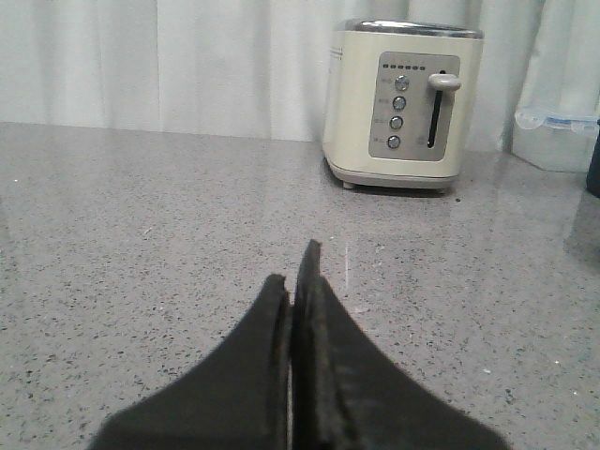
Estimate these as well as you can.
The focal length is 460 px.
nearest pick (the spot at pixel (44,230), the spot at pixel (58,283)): The spot at pixel (58,283)
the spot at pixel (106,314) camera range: 279 mm
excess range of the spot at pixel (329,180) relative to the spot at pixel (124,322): 288 mm
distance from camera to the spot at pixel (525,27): 699 mm
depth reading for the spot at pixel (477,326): 290 mm
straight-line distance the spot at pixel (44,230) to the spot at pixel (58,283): 96 mm
